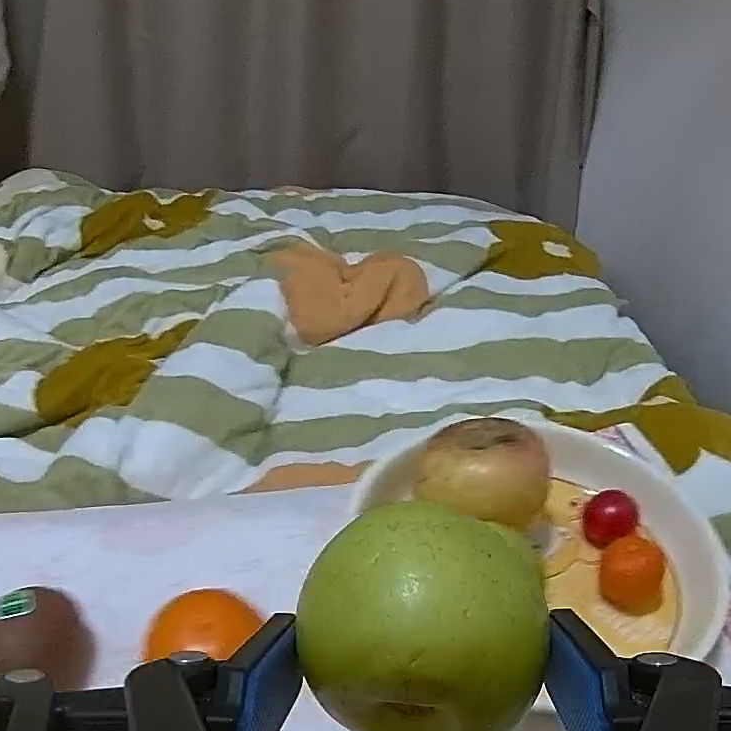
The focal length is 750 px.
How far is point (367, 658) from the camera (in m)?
0.124
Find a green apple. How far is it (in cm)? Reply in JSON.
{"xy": [424, 618], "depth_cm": 12.4}
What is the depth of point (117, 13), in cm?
110.9
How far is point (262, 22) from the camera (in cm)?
118.8
